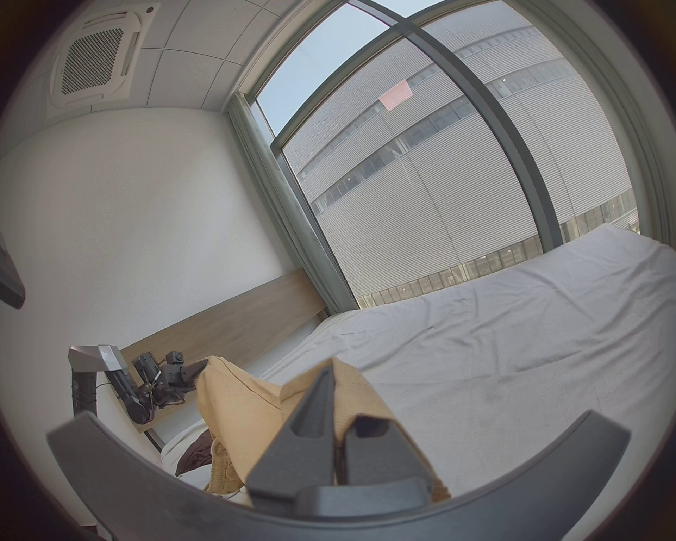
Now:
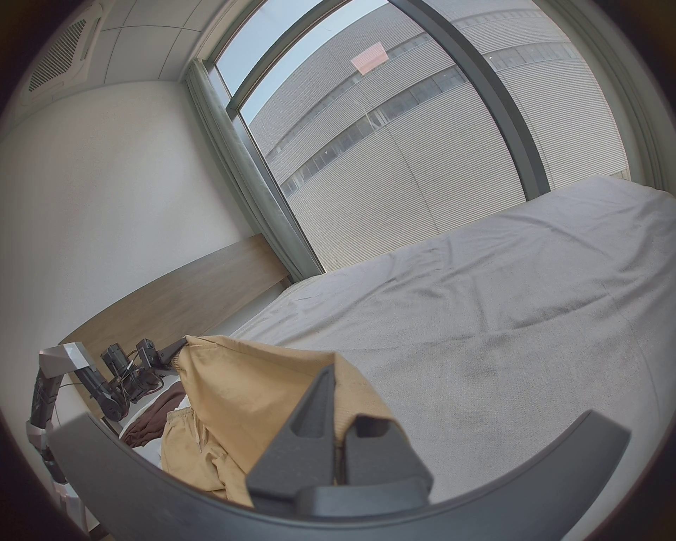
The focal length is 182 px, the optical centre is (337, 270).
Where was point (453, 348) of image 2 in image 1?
[478, 383]
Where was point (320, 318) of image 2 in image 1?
[372, 356]
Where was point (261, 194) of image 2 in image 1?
[305, 234]
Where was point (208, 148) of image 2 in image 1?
[252, 183]
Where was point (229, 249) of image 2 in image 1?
[274, 282]
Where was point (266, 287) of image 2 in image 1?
[306, 319]
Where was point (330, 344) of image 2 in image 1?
[386, 378]
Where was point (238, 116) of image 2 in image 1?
[281, 156]
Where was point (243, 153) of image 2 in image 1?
[289, 193]
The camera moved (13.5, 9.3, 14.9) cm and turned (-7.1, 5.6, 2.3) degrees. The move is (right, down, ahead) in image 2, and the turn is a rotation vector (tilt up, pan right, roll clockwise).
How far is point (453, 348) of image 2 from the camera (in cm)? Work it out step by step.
Match in image 1: (478, 383)
Lens distortion: too large to triangulate
Depth by eye: about 22.6 cm
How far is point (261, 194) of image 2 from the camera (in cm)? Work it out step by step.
Match in image 1: (305, 234)
Lens distortion: too large to triangulate
Depth by eye: about 114.2 cm
